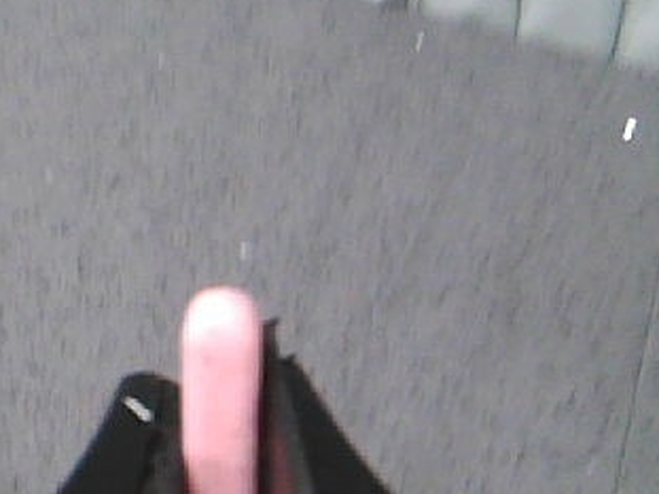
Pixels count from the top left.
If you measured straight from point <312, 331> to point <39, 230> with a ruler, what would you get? About 0.122 meters apart.
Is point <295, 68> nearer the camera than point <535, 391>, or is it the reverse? Going with point <535, 391>.
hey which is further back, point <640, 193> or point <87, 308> Point <640, 193> is farther.
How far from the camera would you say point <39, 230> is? Close to 0.426 meters.
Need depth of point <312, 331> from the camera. Approximately 0.406 meters.
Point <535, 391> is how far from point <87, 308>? Close to 0.169 meters.
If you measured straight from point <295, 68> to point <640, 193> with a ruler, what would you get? About 0.169 meters, straight-line.
